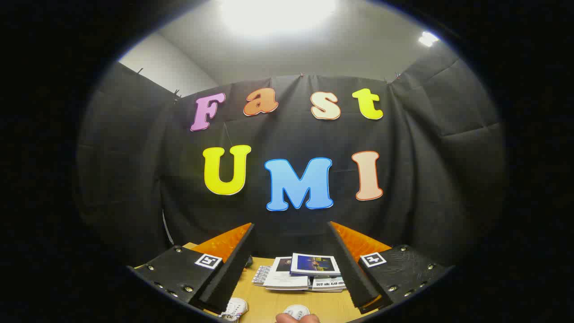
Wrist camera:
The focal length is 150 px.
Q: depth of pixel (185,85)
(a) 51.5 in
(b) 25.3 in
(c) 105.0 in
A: a
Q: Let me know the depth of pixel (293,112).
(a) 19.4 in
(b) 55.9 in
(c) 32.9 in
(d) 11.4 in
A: c
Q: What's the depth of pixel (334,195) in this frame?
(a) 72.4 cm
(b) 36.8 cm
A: a
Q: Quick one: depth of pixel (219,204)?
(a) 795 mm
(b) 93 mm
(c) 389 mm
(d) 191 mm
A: a
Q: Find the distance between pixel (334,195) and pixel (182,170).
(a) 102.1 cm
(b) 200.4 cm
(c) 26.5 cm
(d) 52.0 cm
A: a
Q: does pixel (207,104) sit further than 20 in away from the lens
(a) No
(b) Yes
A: b
